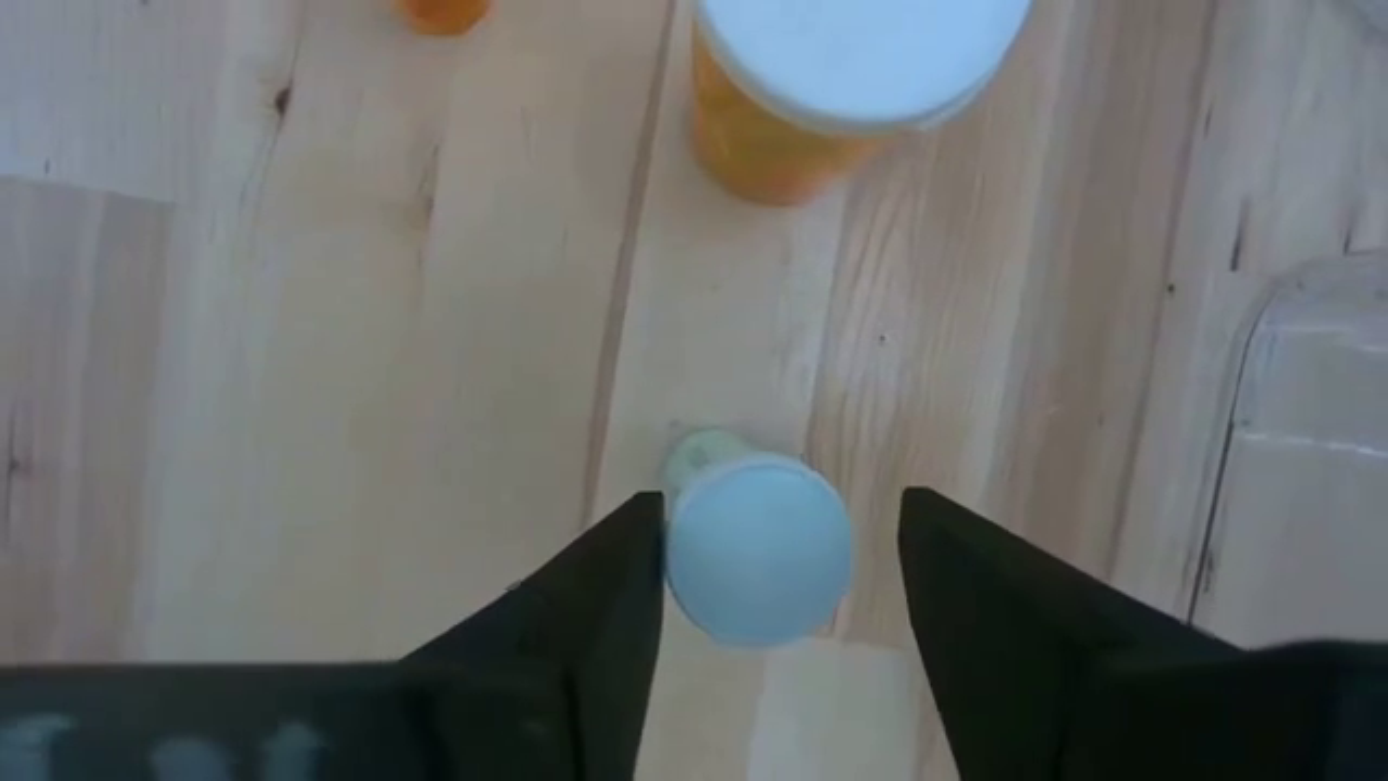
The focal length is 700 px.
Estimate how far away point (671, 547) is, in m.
0.094
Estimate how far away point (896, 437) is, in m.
0.159
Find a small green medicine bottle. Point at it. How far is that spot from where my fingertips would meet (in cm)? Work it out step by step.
Where the fingertips would meet: pixel (764, 513), depth ≈ 10.9 cm
Small green medicine bottle: pixel (755, 543), depth ≈ 9.4 cm
Ahead = object depth - fingertip depth = 9.4 - 10.9 = -1.5 cm
Right of the fingertips ≈ -0.3 cm
Down from the fingertips ≈ 0.2 cm
Straight-line distance = sqrt(ahead^2 + right^2 + down^2) = sqrt((-1.5)^2 + (-0.3)^2 + 0.2^2) = 1.5 cm
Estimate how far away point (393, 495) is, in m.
0.152
